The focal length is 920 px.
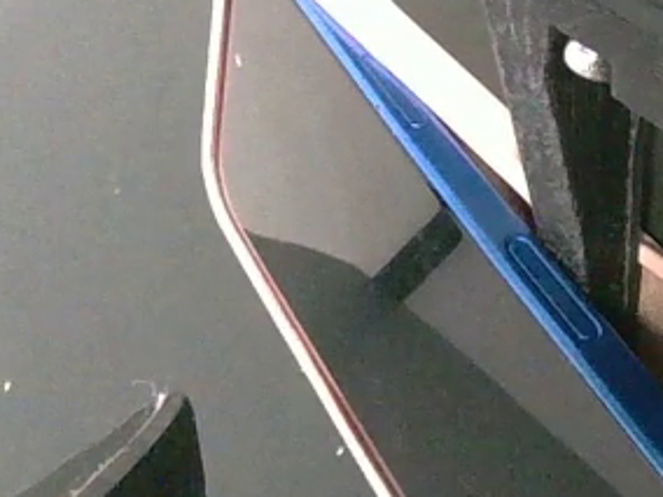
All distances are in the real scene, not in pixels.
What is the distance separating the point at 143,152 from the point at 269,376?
14.3 cm

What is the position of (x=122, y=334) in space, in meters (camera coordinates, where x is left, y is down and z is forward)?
(0.075, 0.031, 0.359)

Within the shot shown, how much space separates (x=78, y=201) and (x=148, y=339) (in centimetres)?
10.0

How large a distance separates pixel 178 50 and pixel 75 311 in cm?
12.1

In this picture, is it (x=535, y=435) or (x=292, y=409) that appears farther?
(x=292, y=409)

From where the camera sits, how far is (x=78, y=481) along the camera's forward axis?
0.081 m

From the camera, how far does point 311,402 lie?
0.928 feet

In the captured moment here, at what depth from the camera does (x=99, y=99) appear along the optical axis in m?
0.447

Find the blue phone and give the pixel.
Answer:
(430, 369)

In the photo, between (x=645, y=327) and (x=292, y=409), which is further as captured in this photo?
(x=292, y=409)

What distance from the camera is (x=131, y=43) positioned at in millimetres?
450

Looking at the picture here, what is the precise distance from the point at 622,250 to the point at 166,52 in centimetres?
34.3

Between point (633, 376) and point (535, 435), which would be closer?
point (633, 376)

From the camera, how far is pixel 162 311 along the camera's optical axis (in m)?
0.350

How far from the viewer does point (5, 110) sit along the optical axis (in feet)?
1.670

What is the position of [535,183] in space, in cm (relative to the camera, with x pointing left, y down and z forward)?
(-2.6, -0.8, 11.4)

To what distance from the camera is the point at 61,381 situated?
374mm

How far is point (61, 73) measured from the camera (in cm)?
48.5
